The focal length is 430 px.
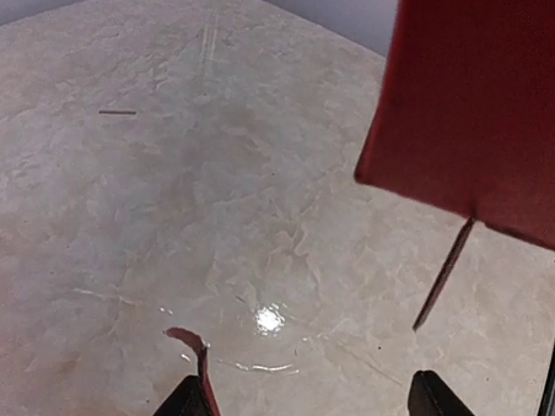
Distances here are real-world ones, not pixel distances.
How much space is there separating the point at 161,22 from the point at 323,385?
19.34 inches

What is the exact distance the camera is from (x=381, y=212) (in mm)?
354

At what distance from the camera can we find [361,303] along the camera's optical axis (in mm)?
288

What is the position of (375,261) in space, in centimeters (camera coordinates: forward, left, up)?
(31.5, -7.2, -4.0)

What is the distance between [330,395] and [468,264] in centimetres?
16.9

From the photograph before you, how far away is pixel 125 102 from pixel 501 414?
409 mm

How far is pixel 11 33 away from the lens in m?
0.45

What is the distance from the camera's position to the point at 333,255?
1.025ft

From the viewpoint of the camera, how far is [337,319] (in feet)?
0.90

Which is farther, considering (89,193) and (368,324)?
(89,193)

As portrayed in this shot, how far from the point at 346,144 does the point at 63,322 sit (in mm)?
297

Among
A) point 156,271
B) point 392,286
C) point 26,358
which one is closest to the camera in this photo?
point 26,358

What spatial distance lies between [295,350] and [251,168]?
164 mm

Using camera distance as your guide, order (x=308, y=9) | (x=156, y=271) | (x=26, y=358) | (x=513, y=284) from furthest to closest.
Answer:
(x=308, y=9)
(x=513, y=284)
(x=156, y=271)
(x=26, y=358)

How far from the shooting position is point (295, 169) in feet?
1.22

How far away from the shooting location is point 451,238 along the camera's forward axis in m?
0.35

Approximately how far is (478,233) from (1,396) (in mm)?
380

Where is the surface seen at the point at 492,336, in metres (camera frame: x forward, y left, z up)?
(0.283, -0.156, -0.097)

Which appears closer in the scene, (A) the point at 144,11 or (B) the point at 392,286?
(B) the point at 392,286

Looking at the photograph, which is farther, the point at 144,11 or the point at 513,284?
the point at 144,11

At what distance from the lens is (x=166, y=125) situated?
380mm

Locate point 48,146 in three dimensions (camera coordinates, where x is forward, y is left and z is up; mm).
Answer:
(331, 195, 49)

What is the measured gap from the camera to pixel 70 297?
0.807ft
